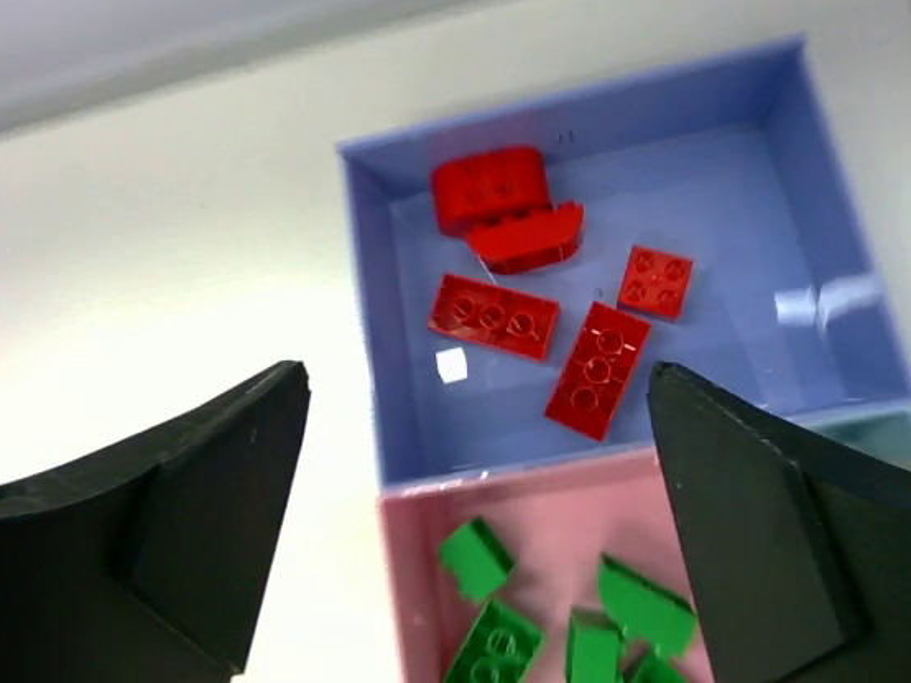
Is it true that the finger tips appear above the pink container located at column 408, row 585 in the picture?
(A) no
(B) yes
B
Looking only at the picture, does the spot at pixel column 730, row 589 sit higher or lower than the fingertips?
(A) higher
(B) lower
B
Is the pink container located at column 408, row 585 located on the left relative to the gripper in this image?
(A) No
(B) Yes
B
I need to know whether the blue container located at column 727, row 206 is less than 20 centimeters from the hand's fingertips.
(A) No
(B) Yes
A
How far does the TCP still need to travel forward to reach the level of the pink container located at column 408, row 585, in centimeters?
0.6 centimeters
